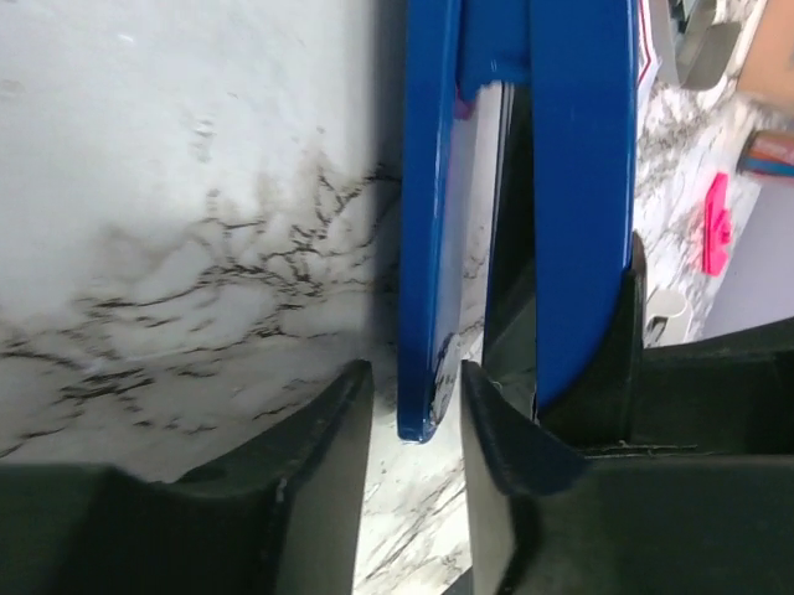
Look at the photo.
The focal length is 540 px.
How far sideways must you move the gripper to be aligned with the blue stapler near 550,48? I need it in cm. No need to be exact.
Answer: right 3
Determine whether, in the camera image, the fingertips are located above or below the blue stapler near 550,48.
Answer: below
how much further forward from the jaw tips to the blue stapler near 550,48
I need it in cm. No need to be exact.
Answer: 2
